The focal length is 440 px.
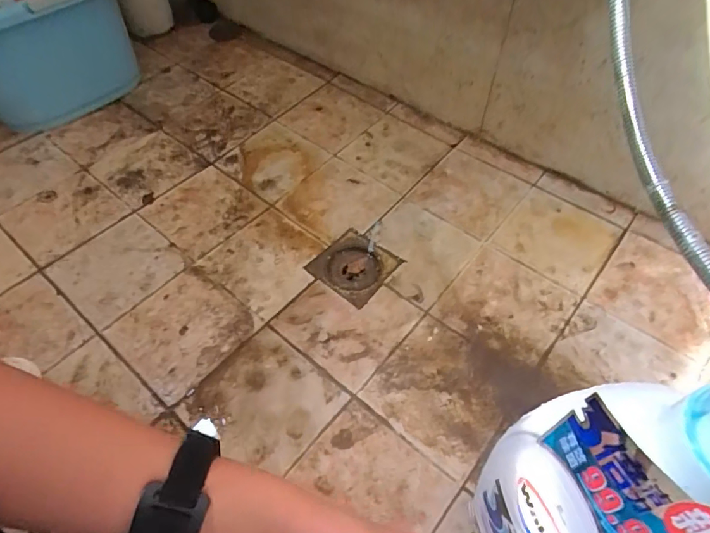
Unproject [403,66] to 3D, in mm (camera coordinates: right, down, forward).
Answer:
(85, -350, 771)

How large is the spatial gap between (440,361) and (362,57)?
590 mm

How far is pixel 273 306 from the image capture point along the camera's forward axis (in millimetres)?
587

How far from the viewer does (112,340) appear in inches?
21.76

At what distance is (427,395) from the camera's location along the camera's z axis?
0.516 meters

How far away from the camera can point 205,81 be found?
0.859 m

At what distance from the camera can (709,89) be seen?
51.1 centimetres

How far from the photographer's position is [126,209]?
0.675m

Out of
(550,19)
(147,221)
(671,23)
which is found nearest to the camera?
(671,23)

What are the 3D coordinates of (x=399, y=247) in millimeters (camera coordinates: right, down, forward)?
(65, -28, 644)

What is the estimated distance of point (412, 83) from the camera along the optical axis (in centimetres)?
78.8

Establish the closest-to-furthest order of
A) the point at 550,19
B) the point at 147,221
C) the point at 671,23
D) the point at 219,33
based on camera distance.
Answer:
the point at 671,23 → the point at 550,19 → the point at 147,221 → the point at 219,33

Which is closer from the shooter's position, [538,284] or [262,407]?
[262,407]

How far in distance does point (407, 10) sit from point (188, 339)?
584mm

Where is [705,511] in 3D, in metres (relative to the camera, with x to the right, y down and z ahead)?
(0.148, 0.104, 0.186)

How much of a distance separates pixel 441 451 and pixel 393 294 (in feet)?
0.680

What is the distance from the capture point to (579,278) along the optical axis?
60.2 cm

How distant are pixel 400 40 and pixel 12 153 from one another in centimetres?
68.4

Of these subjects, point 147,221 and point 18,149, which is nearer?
point 147,221

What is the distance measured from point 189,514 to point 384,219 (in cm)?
50.6

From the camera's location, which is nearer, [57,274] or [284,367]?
[284,367]

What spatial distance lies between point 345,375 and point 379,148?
0.413m

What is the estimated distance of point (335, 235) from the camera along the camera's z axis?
656 millimetres
